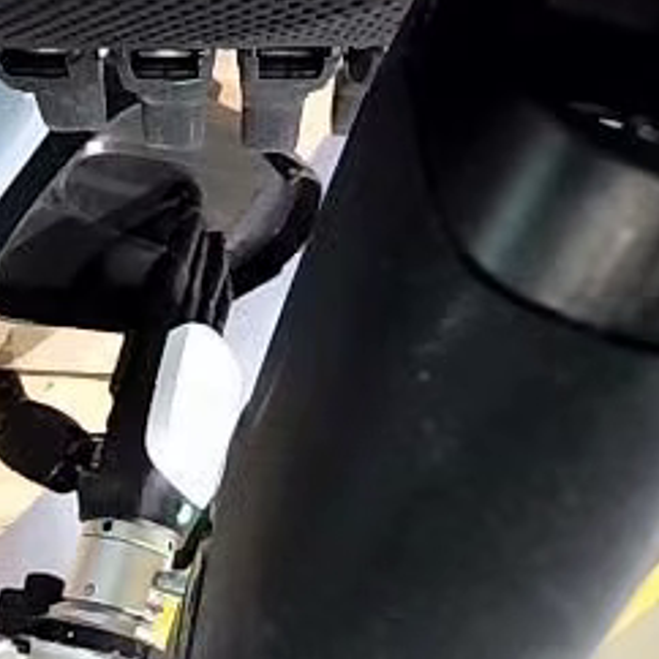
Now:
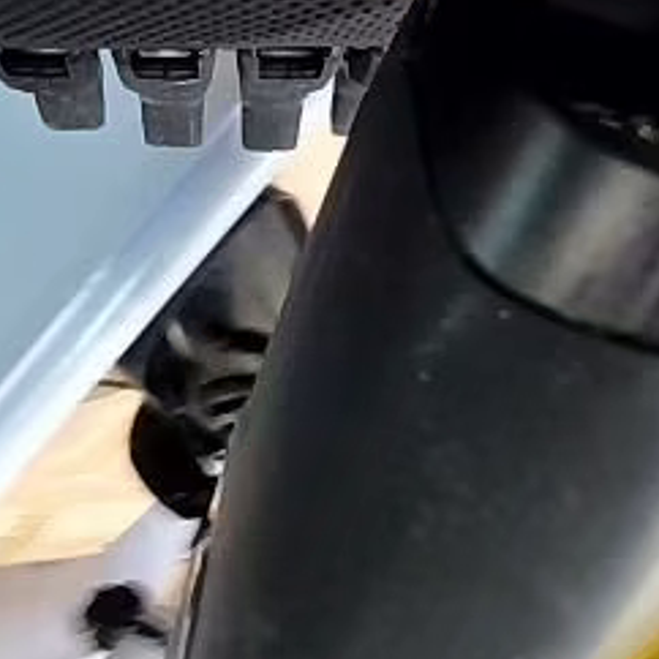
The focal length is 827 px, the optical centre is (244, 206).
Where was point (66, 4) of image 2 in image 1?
on the gripper
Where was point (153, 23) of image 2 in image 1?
on the gripper
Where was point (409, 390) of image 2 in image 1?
on the gripper
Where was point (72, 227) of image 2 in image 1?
out of view
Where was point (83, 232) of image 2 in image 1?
out of view
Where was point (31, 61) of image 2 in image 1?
on the gripper
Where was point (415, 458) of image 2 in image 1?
on the gripper
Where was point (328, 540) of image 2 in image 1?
on the gripper
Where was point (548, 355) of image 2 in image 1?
on the gripper
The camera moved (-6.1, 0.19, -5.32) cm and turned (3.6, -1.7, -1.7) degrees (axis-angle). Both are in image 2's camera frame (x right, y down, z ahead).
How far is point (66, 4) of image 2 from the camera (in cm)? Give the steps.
Same point in image 1: it moves with the camera, so can't triangulate
Depth ≈ 8.7 cm
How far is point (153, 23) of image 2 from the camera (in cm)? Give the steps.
Same point in image 1: it moves with the camera, so can't triangulate
Depth ≈ 9.0 cm
